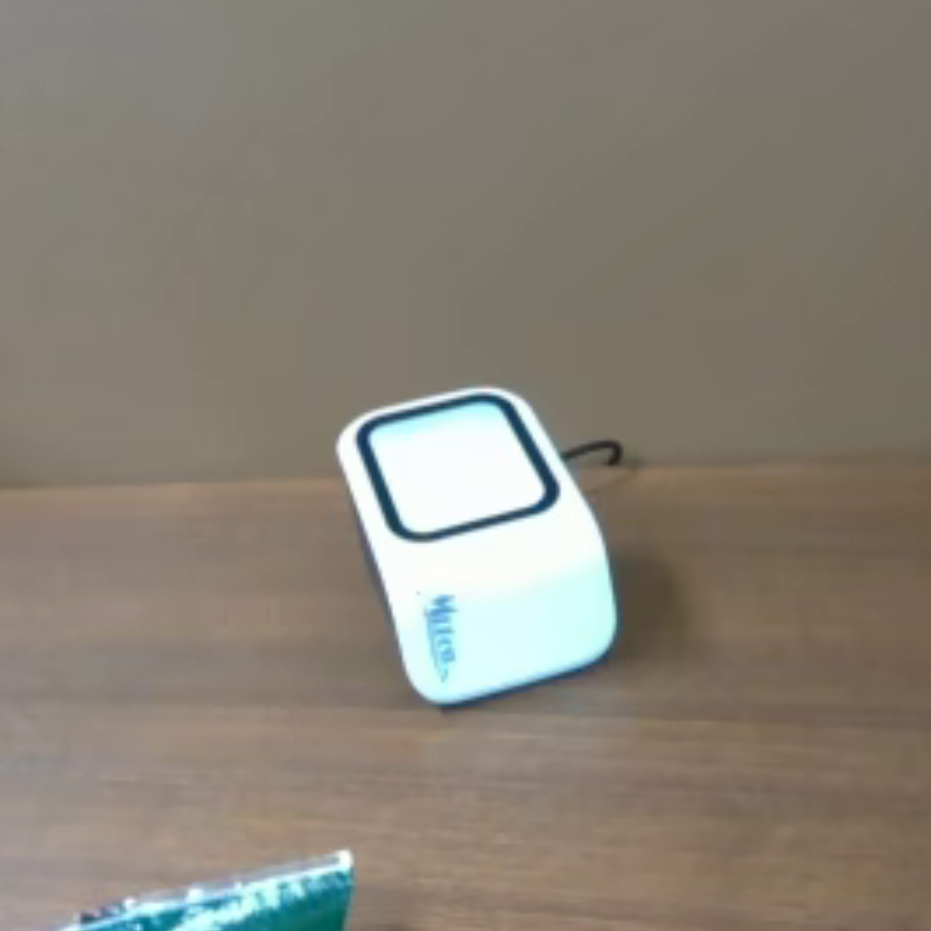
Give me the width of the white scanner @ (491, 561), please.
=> My estimate is 8.8 cm.
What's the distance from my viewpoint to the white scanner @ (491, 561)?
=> About 44.1 cm from the camera.
